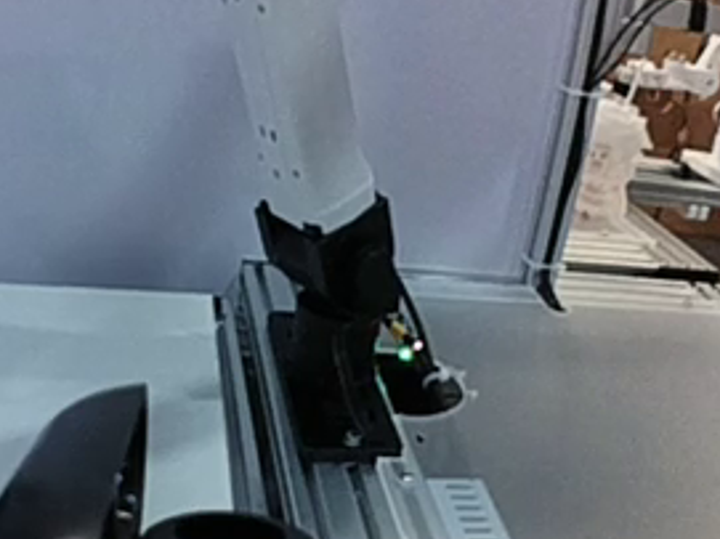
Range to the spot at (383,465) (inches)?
about 22.8 in
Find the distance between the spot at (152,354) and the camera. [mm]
about 672 mm
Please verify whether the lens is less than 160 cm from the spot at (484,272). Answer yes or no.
yes
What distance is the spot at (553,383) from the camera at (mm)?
about 722 mm
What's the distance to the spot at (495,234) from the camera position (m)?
about 0.890 m
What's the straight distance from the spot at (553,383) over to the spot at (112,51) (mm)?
about 460 mm
